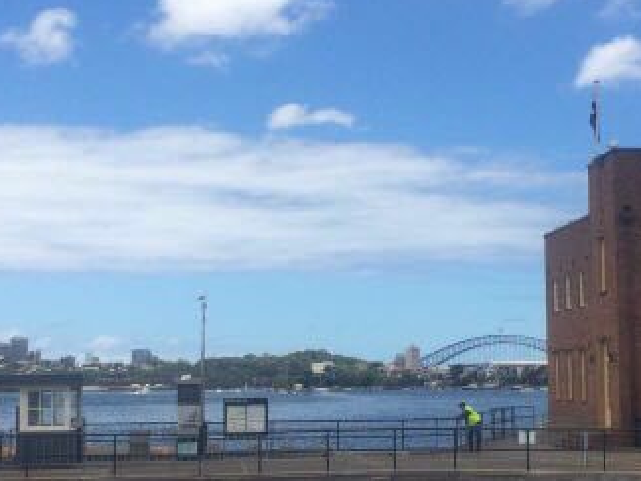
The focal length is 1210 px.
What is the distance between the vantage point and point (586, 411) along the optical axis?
40431 millimetres

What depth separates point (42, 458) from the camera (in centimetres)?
3024

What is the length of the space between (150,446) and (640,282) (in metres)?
15.4

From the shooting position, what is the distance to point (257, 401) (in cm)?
3277

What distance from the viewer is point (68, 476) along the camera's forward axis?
2715 cm

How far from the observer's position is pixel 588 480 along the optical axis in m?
25.3

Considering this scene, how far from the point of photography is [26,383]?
30516mm

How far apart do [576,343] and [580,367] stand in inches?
37.4

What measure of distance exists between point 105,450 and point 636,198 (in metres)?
17.7

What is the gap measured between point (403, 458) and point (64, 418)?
8708mm

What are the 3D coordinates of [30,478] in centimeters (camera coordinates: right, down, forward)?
(-642, 528, 2694)

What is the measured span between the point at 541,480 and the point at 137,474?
8957 mm

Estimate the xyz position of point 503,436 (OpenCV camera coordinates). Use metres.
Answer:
(5.87, 6.28, 38.34)

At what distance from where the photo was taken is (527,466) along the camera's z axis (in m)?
26.6

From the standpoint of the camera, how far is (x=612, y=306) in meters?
37.2

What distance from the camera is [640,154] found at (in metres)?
36.9

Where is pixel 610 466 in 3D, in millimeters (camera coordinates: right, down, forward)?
(6903, 5380, 28429)
